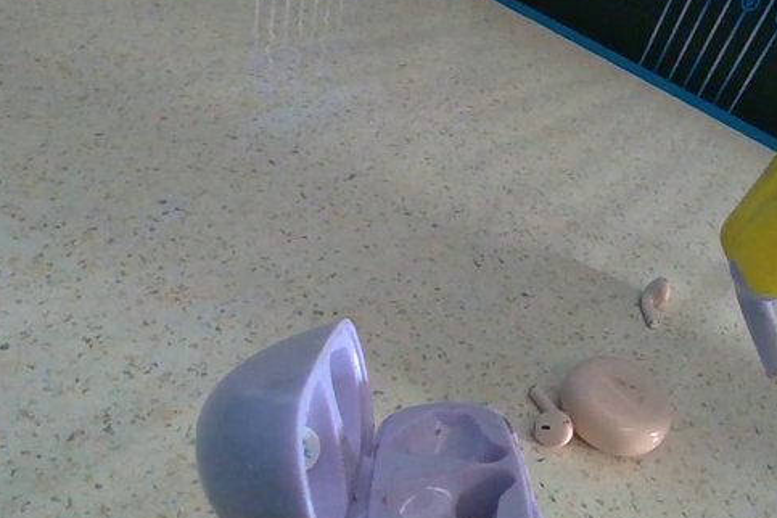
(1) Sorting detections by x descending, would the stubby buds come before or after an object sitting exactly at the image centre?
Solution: Before.
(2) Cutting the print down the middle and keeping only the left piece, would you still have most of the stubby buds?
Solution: No.
